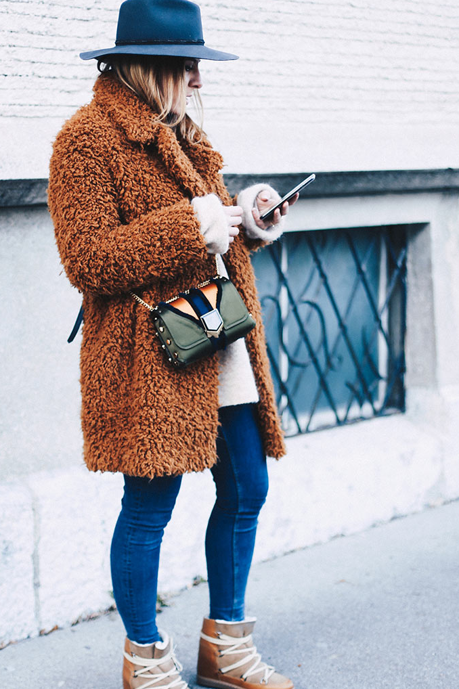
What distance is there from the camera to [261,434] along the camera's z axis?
9.23 ft

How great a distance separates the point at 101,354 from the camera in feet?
8.47

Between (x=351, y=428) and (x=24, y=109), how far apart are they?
7.11 ft

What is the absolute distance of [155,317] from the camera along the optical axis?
2507mm

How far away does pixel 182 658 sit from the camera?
3213mm

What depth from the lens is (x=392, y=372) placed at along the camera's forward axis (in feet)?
16.6

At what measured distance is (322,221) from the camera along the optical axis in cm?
444

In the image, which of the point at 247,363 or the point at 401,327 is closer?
the point at 247,363

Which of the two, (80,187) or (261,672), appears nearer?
(80,187)

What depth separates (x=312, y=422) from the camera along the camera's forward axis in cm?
475

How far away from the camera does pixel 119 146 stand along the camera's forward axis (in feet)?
8.16

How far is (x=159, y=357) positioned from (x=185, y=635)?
4.22 ft

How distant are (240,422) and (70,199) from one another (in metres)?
0.76

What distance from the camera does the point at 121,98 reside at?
2.56 metres

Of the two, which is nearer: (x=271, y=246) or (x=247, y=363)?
(x=247, y=363)

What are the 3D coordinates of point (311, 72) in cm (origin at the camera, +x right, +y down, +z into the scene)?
(35, -116, 429)

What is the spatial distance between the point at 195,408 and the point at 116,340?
265 millimetres

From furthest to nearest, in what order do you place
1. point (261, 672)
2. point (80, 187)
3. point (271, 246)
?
point (271, 246) > point (261, 672) > point (80, 187)

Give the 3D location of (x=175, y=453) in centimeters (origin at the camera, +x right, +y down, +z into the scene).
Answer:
(-14, 27, 252)

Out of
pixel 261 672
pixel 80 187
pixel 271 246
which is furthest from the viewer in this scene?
pixel 271 246

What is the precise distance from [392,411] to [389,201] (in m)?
1.05

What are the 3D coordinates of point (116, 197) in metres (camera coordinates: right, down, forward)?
(-0.28, -0.37, 2.52)

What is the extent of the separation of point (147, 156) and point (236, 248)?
1.25 feet
